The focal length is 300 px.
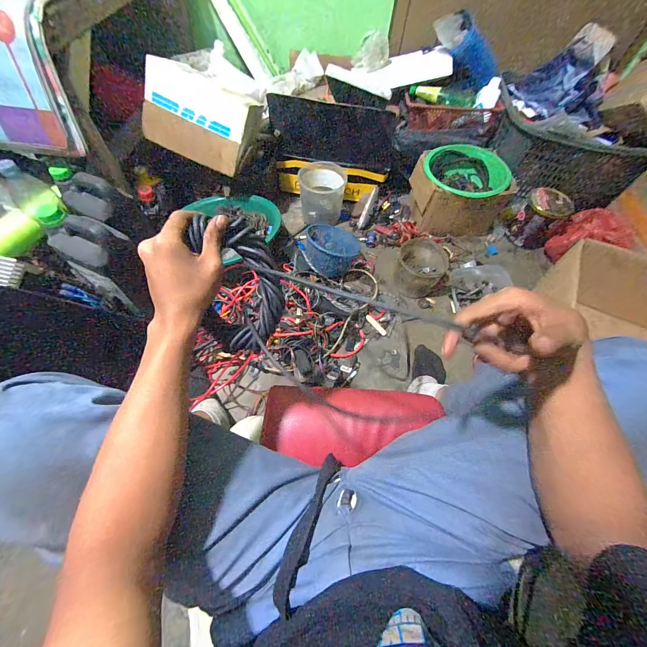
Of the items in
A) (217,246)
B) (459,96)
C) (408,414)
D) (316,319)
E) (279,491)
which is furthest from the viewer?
(459,96)

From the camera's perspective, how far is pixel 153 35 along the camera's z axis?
93.5cm

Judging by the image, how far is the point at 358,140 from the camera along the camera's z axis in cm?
100.3

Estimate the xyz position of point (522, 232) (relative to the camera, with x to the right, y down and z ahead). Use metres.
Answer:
(0.702, -0.319, 1.051)

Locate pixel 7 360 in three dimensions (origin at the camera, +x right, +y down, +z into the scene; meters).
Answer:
(-0.552, 0.065, 0.521)

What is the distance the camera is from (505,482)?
0.38 meters

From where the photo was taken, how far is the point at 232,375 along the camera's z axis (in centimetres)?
78.1

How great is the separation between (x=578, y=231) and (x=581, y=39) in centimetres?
58.5

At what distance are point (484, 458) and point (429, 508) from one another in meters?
0.10

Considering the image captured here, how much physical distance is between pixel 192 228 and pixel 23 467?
284 millimetres

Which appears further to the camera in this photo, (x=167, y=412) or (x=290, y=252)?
(x=290, y=252)

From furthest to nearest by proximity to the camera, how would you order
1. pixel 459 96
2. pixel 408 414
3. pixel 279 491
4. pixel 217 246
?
pixel 459 96, pixel 408 414, pixel 279 491, pixel 217 246

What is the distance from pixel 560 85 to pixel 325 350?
114.5cm

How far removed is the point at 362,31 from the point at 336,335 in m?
1.03

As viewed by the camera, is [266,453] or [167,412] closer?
[167,412]

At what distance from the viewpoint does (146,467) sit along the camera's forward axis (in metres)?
0.28

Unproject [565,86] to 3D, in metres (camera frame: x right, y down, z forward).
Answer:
(0.772, -0.754, 0.950)

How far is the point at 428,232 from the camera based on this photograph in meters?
1.09

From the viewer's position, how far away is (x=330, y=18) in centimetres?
99.7

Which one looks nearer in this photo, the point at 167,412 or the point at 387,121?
the point at 167,412

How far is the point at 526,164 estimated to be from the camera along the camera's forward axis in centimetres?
96.2

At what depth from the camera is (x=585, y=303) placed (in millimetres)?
956

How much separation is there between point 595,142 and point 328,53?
35.89 inches
